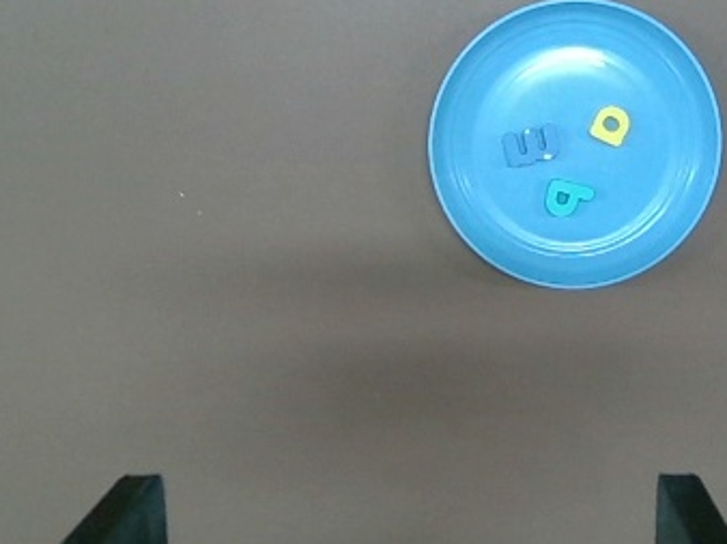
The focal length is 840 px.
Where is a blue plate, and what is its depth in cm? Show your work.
Location: (577, 132)
Edges: (429, 142), (721, 142)
Span in pixels = 721 - 429 = 292 px
Real span: about 19.8 cm
Distance from the camera = focal length * real span / span in pixels = 840 * 19.8 / 292 = 57.0 cm
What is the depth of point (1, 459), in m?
0.622
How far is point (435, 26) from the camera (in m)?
0.578
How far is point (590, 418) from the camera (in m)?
0.614
